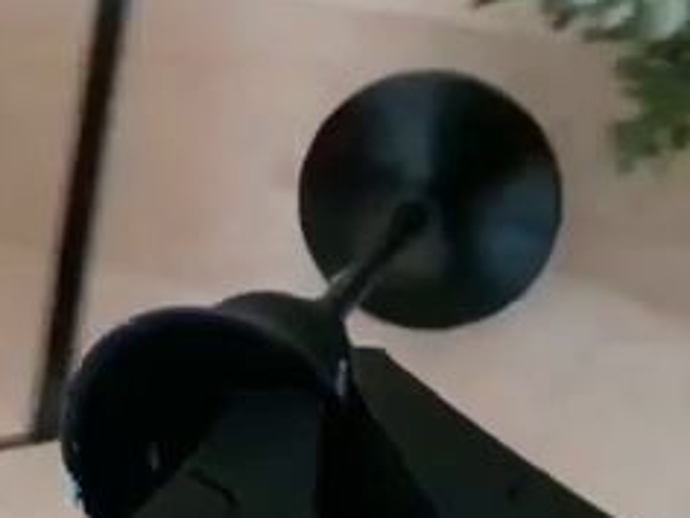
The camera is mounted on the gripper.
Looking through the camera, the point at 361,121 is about 26 centimeters away.
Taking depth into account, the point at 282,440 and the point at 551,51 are 23 centimeters apart.
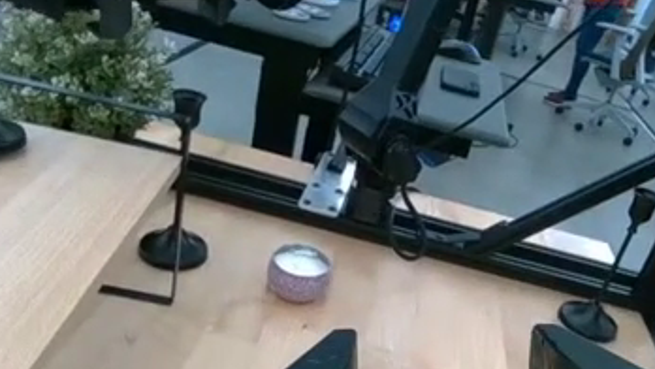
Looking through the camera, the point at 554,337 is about 9 centimeters away.
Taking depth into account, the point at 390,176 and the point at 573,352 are 62 centimeters apart.
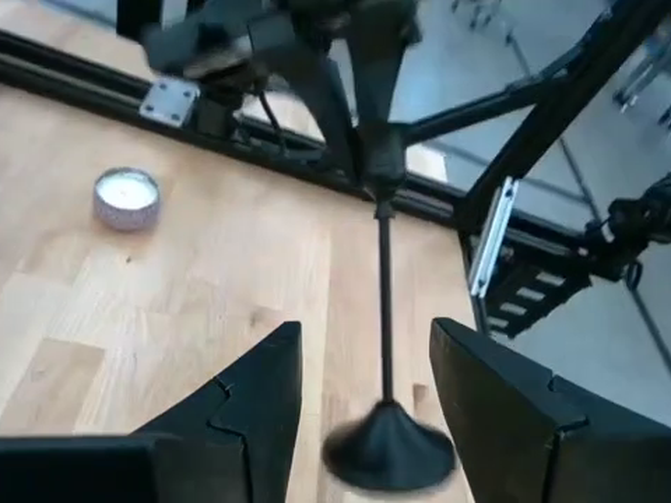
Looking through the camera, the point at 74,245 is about 41 centimeters away.
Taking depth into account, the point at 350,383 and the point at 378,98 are 29 centimeters apart.
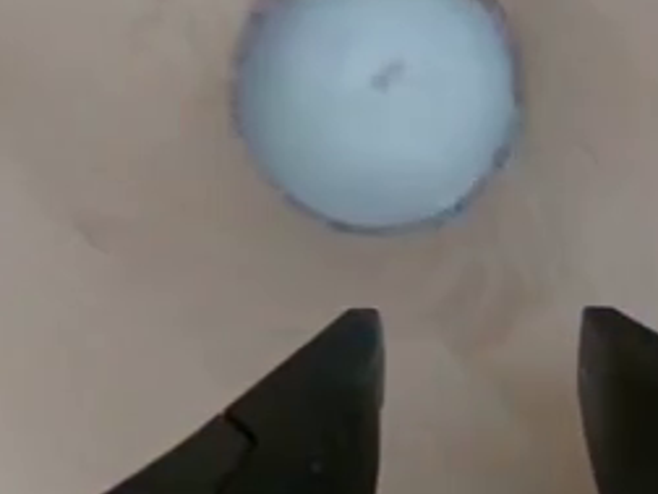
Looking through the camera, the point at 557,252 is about 21 centimeters away.
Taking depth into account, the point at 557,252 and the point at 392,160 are 6 centimeters apart.
